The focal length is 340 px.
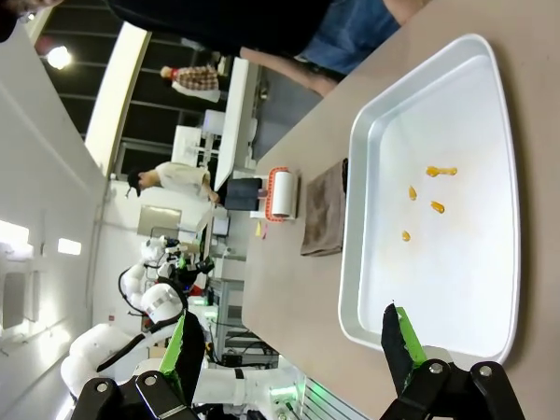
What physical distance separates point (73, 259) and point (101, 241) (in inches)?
50.66

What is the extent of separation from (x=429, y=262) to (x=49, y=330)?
4191mm

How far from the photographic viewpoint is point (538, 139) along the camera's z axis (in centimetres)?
24.5

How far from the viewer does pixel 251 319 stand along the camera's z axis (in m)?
1.054

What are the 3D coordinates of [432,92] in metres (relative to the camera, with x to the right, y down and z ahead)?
(0.199, -0.153, 0.397)

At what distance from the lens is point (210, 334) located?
234.1 centimetres

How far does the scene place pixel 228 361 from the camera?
235.3 cm

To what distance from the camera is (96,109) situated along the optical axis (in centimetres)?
526.9

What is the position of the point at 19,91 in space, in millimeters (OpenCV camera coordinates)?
(-2106, -968, 2060)

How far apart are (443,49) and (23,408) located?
3829 mm

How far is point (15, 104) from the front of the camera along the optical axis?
6.725ft

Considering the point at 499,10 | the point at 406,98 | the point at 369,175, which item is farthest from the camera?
the point at 369,175

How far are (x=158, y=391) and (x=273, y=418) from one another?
100.3cm

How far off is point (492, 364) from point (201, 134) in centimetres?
567.1

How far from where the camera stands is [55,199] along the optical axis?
3.326 meters

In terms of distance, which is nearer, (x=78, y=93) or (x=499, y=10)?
(x=499, y=10)

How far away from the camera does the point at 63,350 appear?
140.69 inches

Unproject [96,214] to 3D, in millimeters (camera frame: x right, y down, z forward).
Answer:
(-3173, 61, 5328)

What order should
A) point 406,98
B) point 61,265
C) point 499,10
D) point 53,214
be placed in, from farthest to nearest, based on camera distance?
point 61,265 → point 53,214 → point 406,98 → point 499,10

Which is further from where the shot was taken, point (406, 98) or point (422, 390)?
point (406, 98)

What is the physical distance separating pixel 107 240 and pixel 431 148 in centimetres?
600.8

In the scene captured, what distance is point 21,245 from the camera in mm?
2479

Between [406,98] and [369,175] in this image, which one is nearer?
[406,98]
